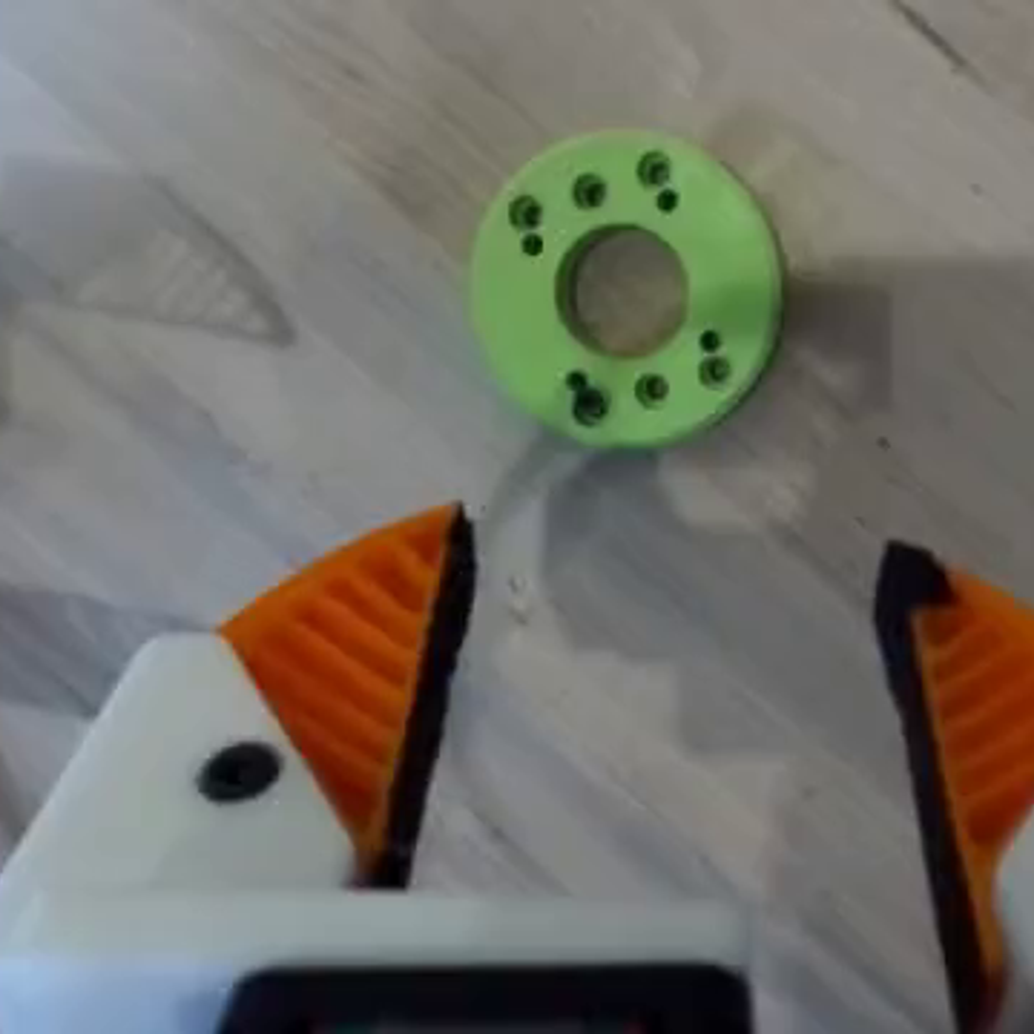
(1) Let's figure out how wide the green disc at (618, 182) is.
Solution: 86 millimeters
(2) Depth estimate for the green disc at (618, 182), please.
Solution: 287 millimeters
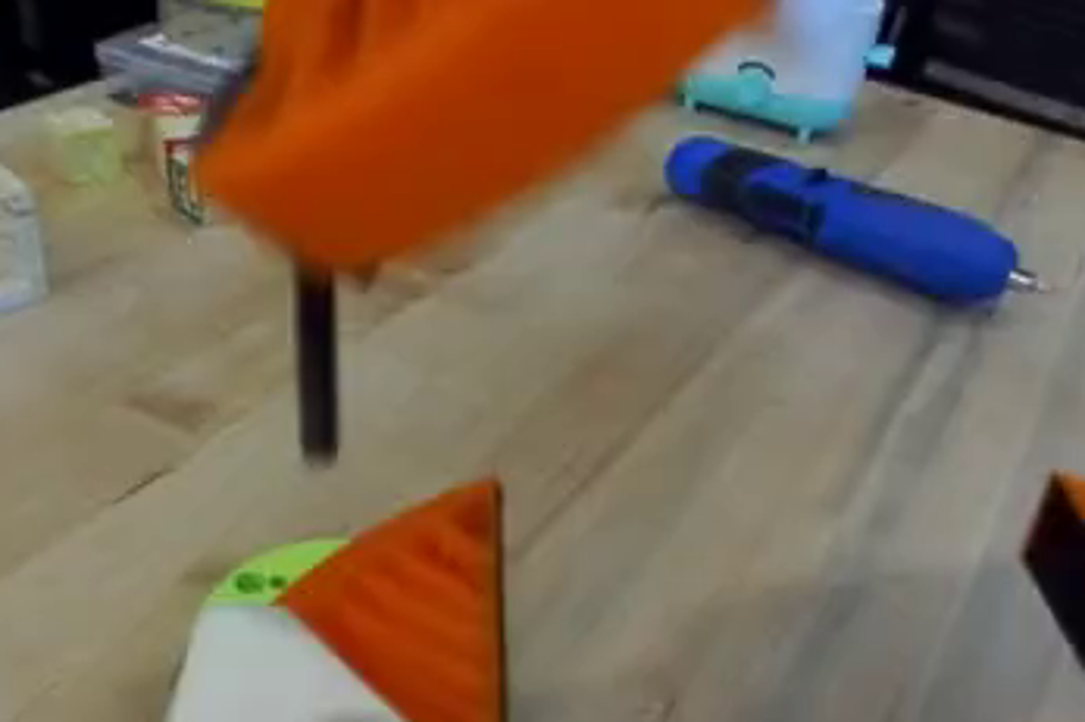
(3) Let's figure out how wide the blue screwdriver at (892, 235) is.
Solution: 42 millimeters
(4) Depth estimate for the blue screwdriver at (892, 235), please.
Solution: 615 millimeters
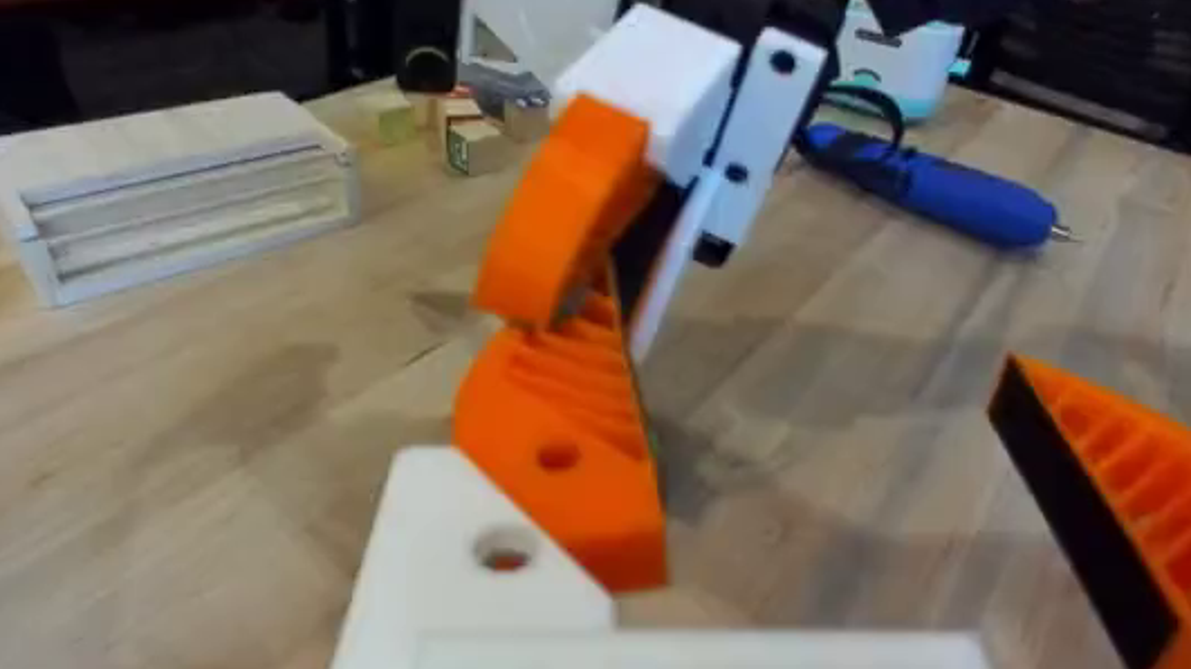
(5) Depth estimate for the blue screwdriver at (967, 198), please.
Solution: 603 millimeters
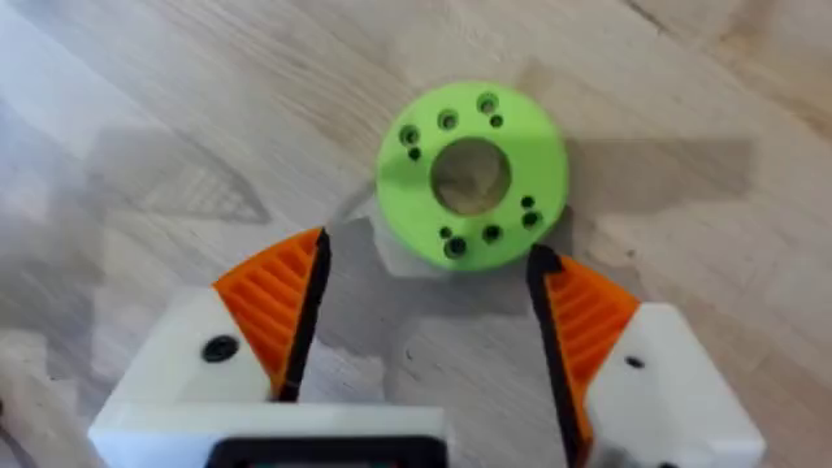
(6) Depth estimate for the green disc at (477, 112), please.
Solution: 214 millimeters
